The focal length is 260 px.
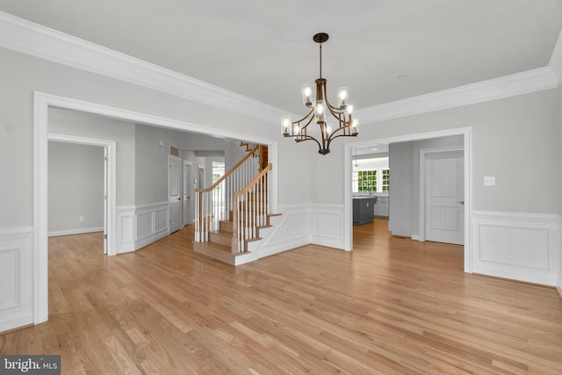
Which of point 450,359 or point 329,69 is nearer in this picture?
point 450,359

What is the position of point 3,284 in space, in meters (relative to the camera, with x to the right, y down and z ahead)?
(-2.47, 0.86, 2.28)

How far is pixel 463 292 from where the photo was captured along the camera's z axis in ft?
10.2

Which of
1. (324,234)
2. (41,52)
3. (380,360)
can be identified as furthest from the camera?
(324,234)

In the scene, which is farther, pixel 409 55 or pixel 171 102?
pixel 171 102

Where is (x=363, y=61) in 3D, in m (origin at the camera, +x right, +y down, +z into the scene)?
(0.99, -1.50, 3.05)

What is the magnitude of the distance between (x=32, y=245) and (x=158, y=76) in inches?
89.1

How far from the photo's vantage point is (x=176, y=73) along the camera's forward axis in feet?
10.9

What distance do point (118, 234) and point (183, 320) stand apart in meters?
3.20

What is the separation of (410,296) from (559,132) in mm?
2731

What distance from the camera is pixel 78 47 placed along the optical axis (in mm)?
2625

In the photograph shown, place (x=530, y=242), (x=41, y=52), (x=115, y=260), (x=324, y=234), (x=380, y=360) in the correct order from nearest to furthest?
(x=380, y=360) → (x=41, y=52) → (x=530, y=242) → (x=115, y=260) → (x=324, y=234)

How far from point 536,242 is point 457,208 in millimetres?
2287

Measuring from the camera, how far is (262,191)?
4992mm

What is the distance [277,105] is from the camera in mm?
4656

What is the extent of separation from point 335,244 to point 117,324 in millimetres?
3964

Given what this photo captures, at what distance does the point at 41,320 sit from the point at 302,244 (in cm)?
413

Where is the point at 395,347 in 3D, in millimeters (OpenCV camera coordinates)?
(906, 1263, 2020)

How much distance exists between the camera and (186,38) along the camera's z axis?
2568 mm

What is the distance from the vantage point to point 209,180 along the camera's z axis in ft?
35.3

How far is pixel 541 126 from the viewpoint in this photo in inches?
131

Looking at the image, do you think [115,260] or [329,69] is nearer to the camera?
[329,69]

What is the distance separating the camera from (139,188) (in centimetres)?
529
